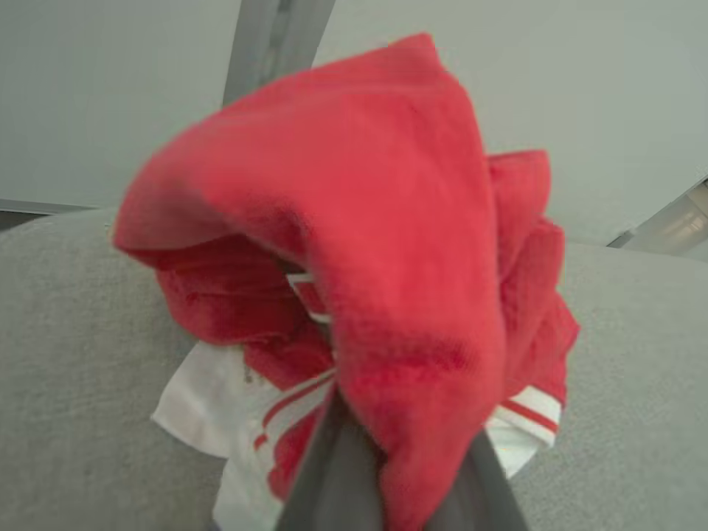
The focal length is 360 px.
Operator: farther from camera: pixel <695, 168> or pixel <78, 431>?
Robot: Pixel <695, 168>
Operator: Which one is more in the foreground, pixel <37, 407> or pixel <585, 167>?
Robot: Pixel <37, 407>
Operator: Which of pixel <88, 321> and pixel <206, 60> is at the greater distance from the camera?
Robot: Pixel <206, 60>
Operator: How far away does pixel <599, 348> sit from the point where this was shot?
Robot: 23.7 centimeters
Operator: If you stretched a string from pixel <206, 60> straight to pixel <88, 321>, how long would it be?
Robot: 31.8 centimeters
